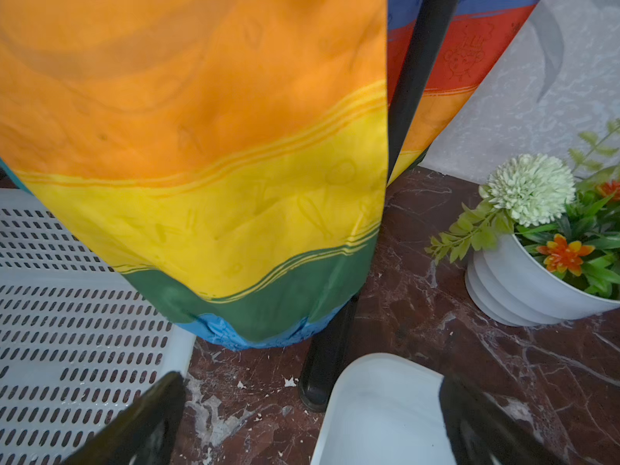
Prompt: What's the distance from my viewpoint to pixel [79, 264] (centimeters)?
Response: Approx. 29.4 centimeters.

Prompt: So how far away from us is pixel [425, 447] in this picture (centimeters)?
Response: Approx. 24.4 centimeters.

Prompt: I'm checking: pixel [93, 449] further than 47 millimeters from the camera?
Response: Yes.

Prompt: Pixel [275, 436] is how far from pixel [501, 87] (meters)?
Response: Approx. 0.517 meters.

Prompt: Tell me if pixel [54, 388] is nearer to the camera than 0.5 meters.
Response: Yes.

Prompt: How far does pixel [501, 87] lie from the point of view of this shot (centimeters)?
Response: Approx. 39.0 centimeters.

